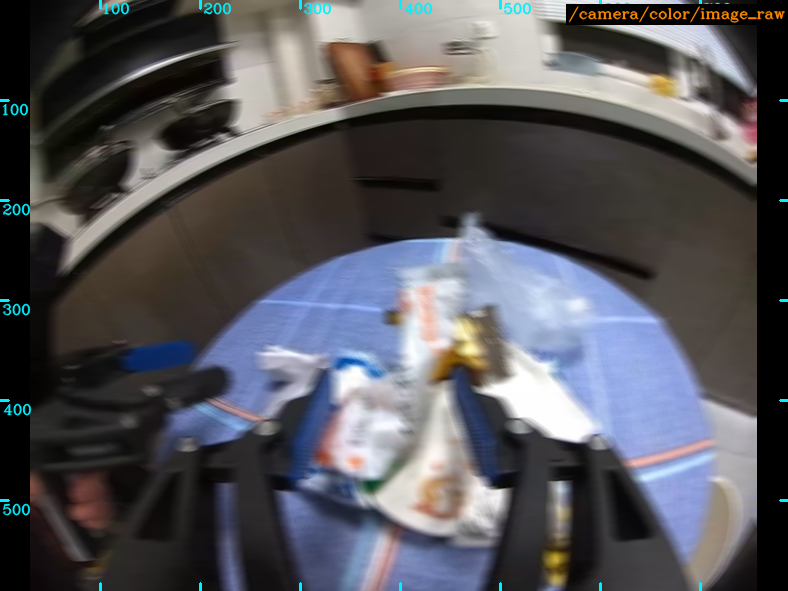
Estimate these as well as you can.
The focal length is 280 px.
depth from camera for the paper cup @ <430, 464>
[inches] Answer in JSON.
{"answer_in": 4.7}

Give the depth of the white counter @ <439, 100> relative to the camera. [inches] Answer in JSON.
{"answer_in": 23.4}

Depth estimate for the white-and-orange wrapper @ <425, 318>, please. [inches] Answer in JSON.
{"answer_in": 6.4}

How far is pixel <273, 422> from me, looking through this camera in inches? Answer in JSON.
{"answer_in": 3.0}

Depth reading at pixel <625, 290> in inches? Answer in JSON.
{"answer_in": 23.0}

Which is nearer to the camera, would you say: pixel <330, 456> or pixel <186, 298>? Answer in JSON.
{"answer": "pixel <330, 456>"}

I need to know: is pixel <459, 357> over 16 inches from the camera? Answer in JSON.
{"answer": false}

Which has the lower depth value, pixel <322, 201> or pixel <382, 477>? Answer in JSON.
{"answer": "pixel <382, 477>"}

